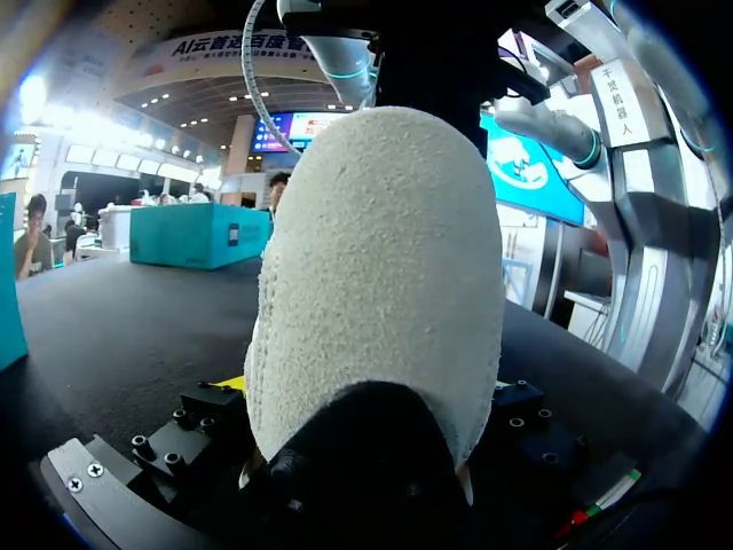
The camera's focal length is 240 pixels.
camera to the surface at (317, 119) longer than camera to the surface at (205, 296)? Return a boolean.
True

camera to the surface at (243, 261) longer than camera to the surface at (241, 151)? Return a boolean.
False

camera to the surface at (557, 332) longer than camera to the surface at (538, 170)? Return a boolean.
False

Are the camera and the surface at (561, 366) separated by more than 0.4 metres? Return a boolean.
False

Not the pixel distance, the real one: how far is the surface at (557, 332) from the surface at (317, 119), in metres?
Looks like 8.016 metres.

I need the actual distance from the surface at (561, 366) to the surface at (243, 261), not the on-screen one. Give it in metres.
About 0.656 metres, straight-line.

